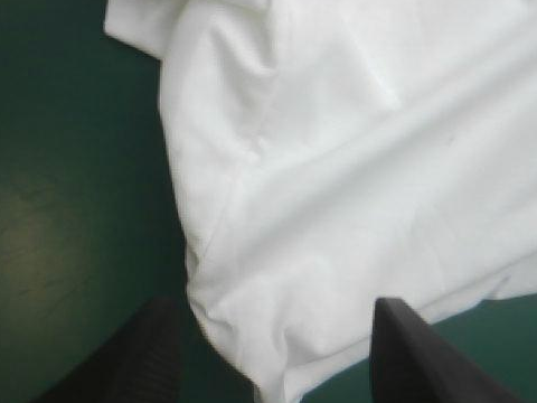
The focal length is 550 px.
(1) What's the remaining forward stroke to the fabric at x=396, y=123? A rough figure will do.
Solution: 15 centimeters
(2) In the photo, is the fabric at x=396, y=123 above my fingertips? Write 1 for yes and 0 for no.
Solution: 1
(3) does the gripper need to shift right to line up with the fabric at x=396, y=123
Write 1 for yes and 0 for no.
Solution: 1
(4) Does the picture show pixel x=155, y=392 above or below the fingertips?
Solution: below
